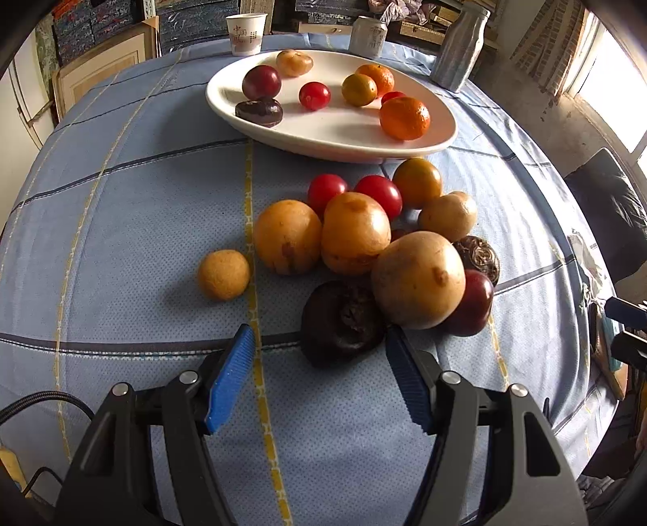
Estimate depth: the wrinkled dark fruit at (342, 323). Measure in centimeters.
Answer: From the viewpoint of this photo, the wrinkled dark fruit at (342, 323) is 11.4 centimeters away.
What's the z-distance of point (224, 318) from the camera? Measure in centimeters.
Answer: Point (224, 318) lies at roughly 12.6 centimeters from the camera.
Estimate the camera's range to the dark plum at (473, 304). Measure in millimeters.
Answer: The range from the camera to the dark plum at (473, 304) is 113 millimeters.
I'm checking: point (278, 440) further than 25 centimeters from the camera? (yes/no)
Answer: no
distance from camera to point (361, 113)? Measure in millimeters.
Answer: Point (361, 113) lies at roughly 217 millimeters from the camera.
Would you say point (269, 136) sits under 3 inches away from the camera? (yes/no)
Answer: no
